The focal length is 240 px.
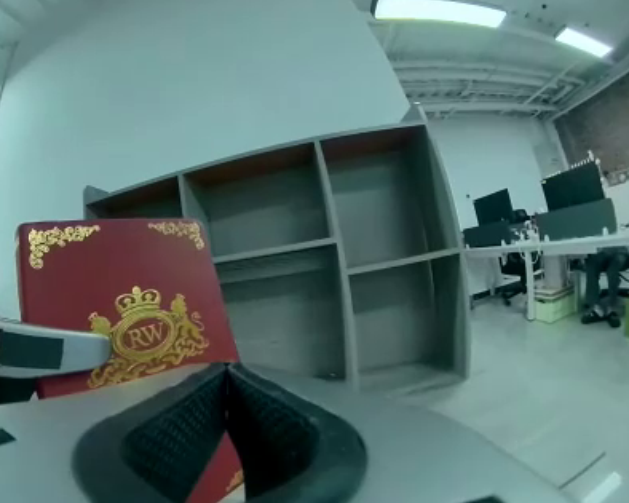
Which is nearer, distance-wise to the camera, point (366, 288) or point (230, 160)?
point (230, 160)

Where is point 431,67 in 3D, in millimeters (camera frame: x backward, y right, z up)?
(-2174, 1340, 1832)

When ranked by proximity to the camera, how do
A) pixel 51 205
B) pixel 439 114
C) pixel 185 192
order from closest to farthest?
pixel 185 192
pixel 51 205
pixel 439 114

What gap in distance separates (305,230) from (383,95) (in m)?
0.458

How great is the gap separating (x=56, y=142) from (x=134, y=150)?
440 millimetres

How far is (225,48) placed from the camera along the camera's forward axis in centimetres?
60.1

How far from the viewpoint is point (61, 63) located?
0.522 meters

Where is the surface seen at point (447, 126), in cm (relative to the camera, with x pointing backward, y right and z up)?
(-233.4, 143.4, 122.8)

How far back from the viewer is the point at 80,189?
0.544 metres

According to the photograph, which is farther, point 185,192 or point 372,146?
point 372,146

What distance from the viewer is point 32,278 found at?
9.1 cm

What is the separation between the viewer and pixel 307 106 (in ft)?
2.035

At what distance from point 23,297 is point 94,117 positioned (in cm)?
90.3

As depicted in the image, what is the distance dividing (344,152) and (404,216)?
0.709 ft

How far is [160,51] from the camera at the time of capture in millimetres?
579

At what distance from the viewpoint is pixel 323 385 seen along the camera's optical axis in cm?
9.1

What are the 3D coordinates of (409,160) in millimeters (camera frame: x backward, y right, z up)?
(-607, 248, 224)

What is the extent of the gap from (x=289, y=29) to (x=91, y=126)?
777 mm

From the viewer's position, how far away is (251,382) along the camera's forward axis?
3.46 inches

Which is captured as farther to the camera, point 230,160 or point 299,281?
point 299,281

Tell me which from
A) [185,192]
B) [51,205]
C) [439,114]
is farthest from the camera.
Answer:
[439,114]

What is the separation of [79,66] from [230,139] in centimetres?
88.3

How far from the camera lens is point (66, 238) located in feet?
0.376
